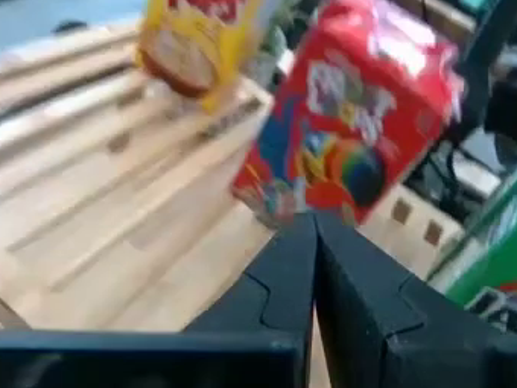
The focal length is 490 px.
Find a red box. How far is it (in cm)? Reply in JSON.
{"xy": [368, 93], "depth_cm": 22.5}
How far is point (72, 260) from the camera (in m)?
0.226
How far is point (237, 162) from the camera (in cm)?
32.6
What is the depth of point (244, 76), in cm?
36.5
